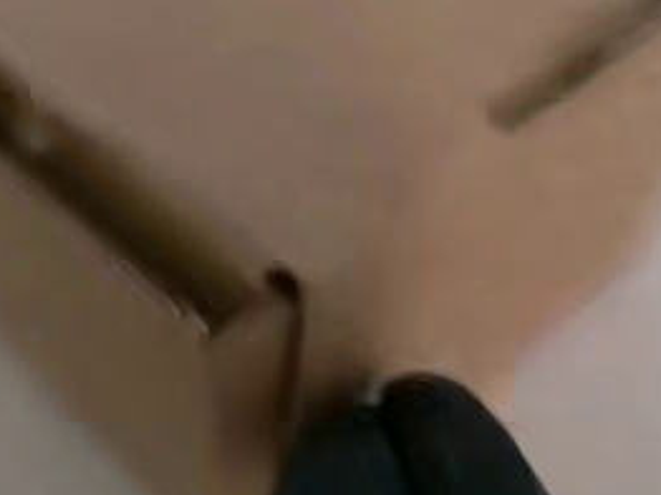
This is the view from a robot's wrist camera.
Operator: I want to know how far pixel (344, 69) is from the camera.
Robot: 0.090 meters
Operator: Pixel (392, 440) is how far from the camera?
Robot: 0.076 meters
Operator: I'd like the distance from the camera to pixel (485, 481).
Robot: 0.069 meters
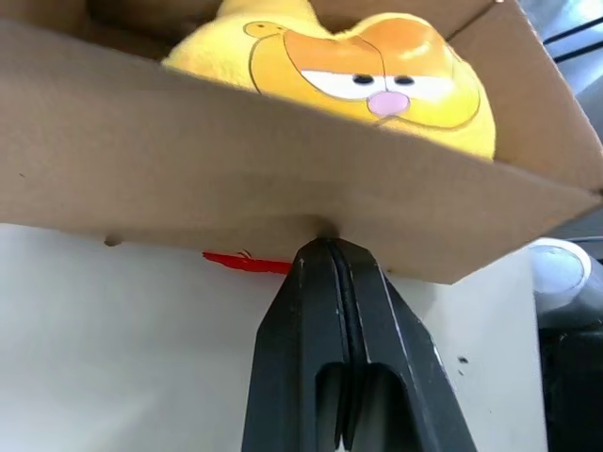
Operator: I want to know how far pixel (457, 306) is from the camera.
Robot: 0.156 meters
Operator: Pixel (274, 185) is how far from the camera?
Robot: 0.077 meters
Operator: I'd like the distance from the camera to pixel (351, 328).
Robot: 0.062 meters
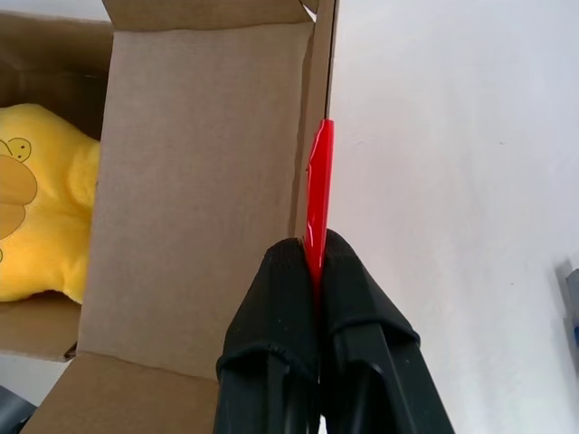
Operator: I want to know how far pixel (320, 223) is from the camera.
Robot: 0.075 meters
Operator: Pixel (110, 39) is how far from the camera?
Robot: 0.192 meters
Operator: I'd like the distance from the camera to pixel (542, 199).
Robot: 0.196 meters
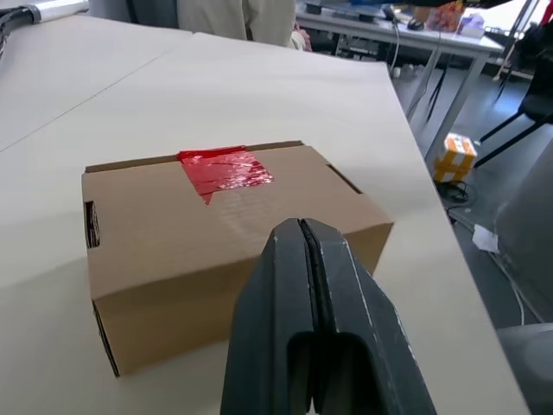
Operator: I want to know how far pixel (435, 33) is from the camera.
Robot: 1.175 meters
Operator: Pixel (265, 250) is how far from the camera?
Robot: 0.077 meters
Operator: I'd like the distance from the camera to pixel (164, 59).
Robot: 0.525 meters
